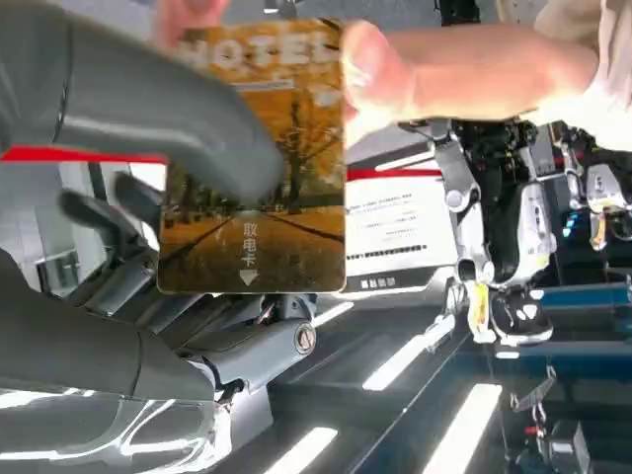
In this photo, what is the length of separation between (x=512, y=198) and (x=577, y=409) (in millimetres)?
2367

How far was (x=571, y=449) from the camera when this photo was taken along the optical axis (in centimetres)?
165.5

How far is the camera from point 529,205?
159.2 centimetres

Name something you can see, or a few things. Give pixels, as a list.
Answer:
- yellow hotel card (272, 197)

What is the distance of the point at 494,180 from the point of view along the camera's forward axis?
159.2 centimetres

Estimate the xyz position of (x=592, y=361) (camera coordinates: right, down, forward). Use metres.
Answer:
(2.068, 0.941, 3.387)

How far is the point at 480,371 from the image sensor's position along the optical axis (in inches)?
150.03

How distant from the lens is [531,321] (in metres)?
1.675

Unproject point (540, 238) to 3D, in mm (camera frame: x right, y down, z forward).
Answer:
(800, 6, 1607)

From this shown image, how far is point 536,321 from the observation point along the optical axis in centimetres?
167.1

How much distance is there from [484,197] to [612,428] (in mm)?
2343

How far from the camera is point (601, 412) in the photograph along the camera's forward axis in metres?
3.078

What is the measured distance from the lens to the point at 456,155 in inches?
59.76
